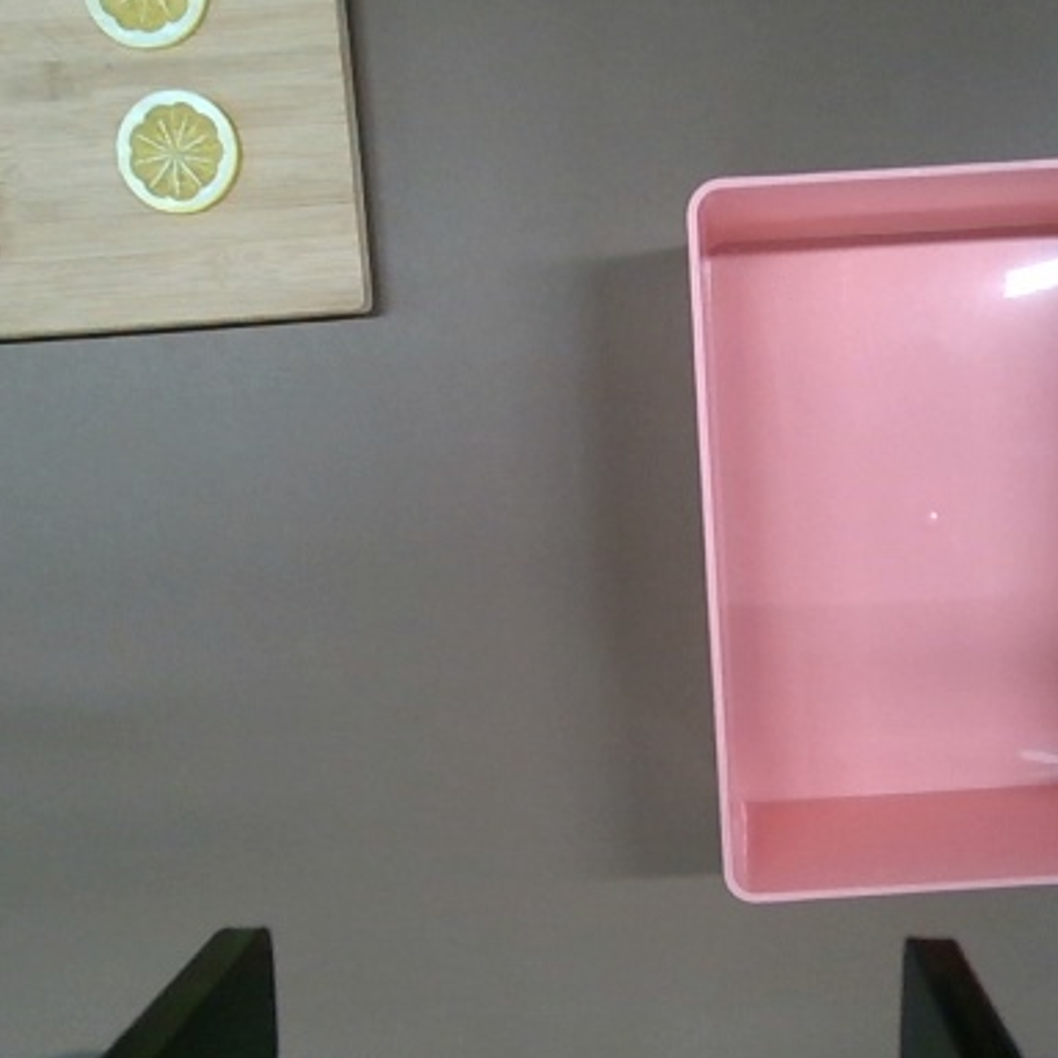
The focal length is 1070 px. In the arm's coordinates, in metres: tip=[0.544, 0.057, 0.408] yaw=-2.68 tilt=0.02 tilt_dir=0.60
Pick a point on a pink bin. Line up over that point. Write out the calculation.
Pink bin: at (976, 373)
Where the gripper would land: (653, 591)
Gap right in the image ≈ 0.168 m
Gap up in the image ≈ 0.113 m
Image right, in the arm's axes = (cos(yaw), sin(yaw)) = (cos(-2.68), sin(-2.68)) = (-0.895, -0.445)
Image up, in the arm's axes = (-sin(yaw), cos(yaw)) = (0.445, -0.895)
Move = gap right × image right + gap up × image up = 0.168 × (-0.895, -0.445) + 0.113 × (0.445, -0.895) = (-0.100, -0.176) m
Target = tip + move = (0.544, 0.057) + (-0.100, -0.176) = (0.444, -0.119) m
Length of the move = √((-0.100)² + (-0.176)²) = 0.202 m
Already lined up (within 0.02 m)? 0.202 ≥ 0.02, so no
